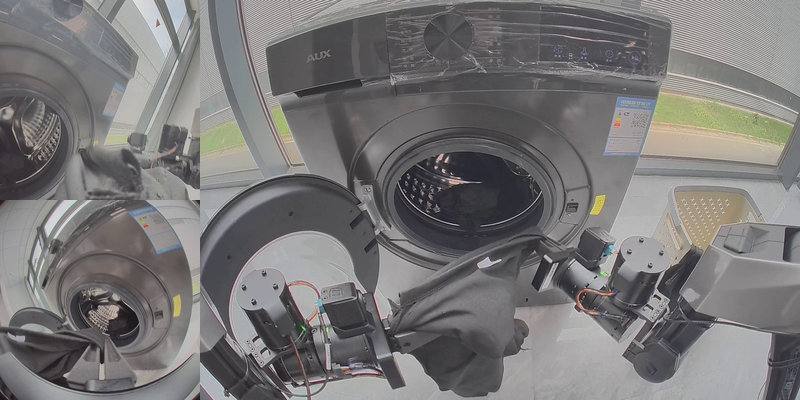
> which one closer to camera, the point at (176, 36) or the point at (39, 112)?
The nearer one is the point at (39, 112).
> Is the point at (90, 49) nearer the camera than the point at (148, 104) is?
Yes.
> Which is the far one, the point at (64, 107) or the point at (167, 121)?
The point at (167, 121), by depth.
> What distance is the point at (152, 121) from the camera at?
6.8 ft, roughly.
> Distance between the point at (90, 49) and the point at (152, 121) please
They're about 6.8 ft apart.
